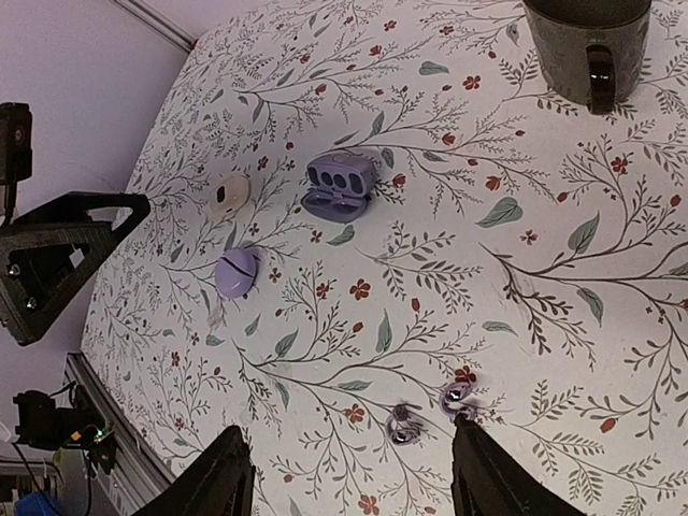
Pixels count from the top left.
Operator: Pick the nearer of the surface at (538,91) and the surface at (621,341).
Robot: surface at (621,341)
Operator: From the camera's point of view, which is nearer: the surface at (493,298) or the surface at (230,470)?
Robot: surface at (230,470)
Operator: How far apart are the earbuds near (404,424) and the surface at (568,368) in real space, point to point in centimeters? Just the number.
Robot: 11.7
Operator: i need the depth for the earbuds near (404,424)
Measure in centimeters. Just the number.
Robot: 23.8
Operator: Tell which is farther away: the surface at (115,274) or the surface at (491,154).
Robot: surface at (115,274)
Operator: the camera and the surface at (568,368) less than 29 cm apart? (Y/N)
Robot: Y
